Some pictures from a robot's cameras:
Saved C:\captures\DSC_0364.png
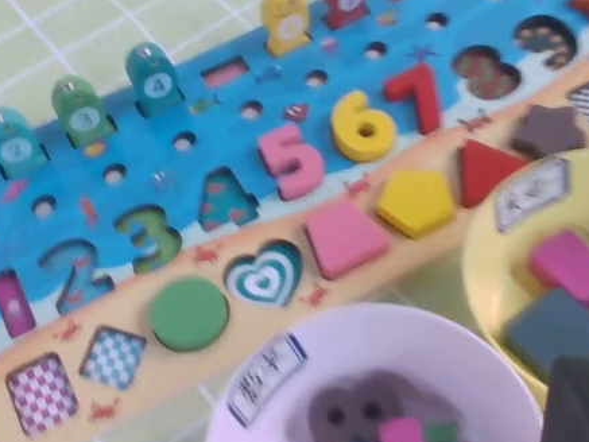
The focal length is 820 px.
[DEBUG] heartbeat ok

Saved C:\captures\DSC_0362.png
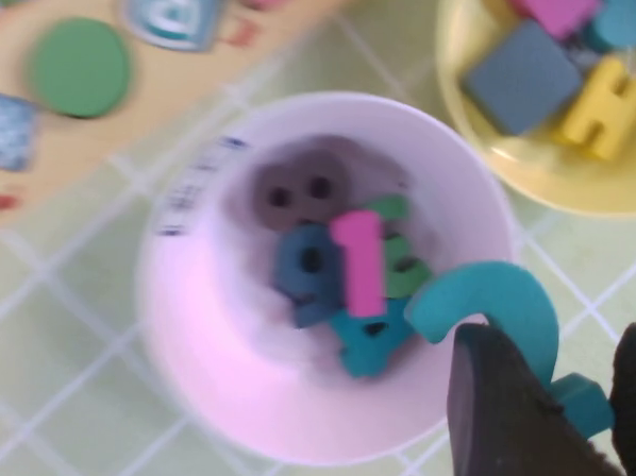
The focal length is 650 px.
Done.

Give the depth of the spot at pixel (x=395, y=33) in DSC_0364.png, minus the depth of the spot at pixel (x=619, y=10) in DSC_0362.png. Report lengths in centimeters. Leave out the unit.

22.9

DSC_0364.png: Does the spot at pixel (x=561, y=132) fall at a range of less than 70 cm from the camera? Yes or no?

Yes

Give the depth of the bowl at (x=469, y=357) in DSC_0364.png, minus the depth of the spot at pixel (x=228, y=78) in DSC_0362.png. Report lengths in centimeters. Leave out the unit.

7.4

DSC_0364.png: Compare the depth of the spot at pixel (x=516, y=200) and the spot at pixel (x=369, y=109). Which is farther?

spot at pixel (x=369, y=109)

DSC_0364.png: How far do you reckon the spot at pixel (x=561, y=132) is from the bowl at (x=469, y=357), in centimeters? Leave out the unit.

15.1

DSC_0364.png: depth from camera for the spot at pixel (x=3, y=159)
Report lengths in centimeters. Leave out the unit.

42.4

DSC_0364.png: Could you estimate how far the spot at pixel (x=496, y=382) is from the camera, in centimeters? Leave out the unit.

30.5

